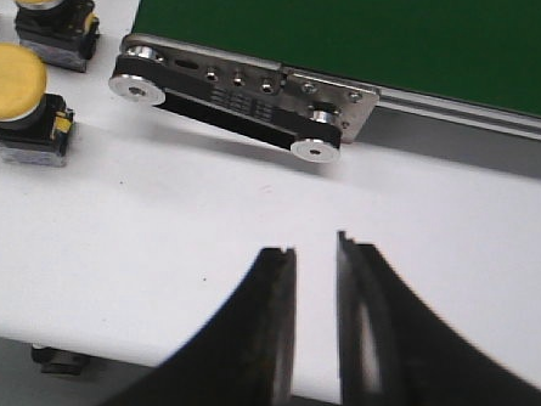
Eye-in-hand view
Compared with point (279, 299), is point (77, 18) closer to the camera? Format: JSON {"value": false}
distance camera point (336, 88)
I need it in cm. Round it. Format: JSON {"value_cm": 30}
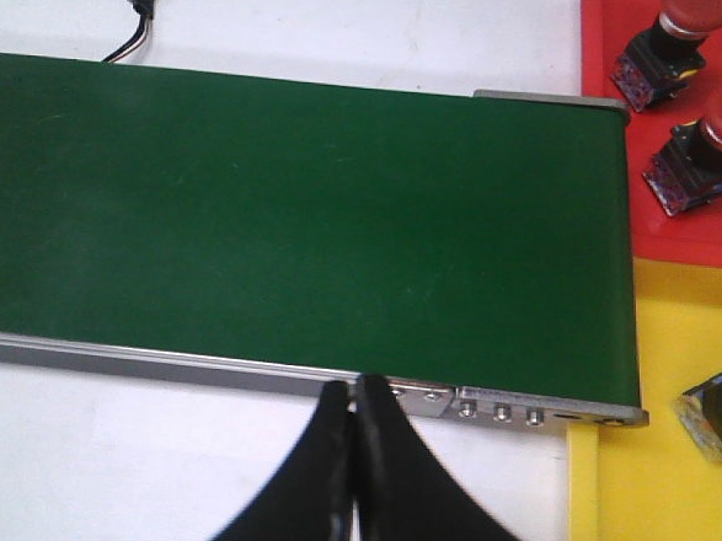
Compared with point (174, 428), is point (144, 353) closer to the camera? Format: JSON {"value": true}
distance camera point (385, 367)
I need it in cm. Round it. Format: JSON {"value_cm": 26}
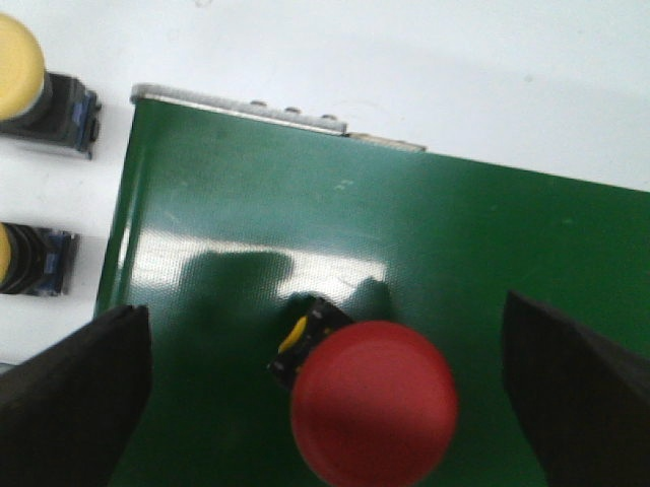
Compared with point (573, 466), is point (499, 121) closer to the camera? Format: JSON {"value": false}
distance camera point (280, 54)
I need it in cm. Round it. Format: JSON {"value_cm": 26}
